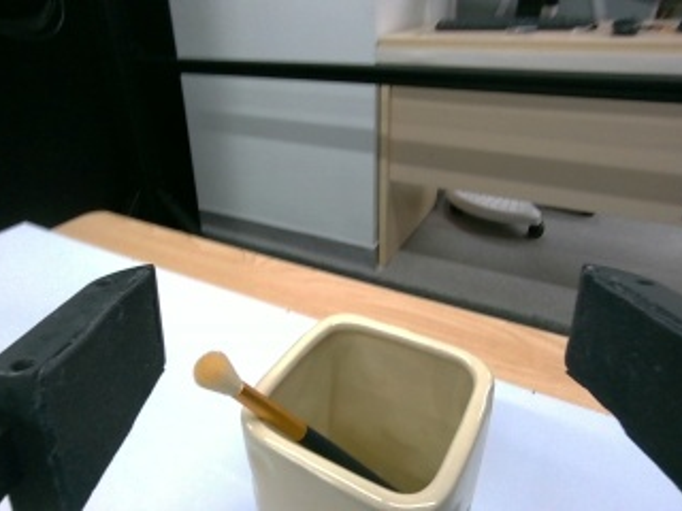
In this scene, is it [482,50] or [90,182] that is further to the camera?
[90,182]

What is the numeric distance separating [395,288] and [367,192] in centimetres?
32.6

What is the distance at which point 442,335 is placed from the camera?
0.40 metres

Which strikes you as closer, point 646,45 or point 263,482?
point 263,482

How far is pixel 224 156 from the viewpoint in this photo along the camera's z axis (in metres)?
1.76

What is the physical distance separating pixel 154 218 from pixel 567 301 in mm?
1387

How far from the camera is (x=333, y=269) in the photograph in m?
1.62

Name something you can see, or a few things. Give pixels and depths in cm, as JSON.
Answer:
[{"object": "small brush", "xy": [269, 409], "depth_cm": 16.4}, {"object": "cup", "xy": [376, 448], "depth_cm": 24.0}]

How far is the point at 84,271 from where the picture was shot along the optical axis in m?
0.47

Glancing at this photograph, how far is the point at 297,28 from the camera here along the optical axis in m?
1.35

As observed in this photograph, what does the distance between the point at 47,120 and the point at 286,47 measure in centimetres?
74.5

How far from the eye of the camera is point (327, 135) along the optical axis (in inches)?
59.14

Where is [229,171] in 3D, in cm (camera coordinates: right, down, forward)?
(-43.6, -32.6, 178.2)

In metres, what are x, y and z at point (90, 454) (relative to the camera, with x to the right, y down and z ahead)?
(-0.038, 0.030, 0.068)

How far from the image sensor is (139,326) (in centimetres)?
8.3

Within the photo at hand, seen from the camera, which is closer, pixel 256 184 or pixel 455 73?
pixel 455 73

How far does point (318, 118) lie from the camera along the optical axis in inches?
58.93

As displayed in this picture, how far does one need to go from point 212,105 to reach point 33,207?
69.7cm
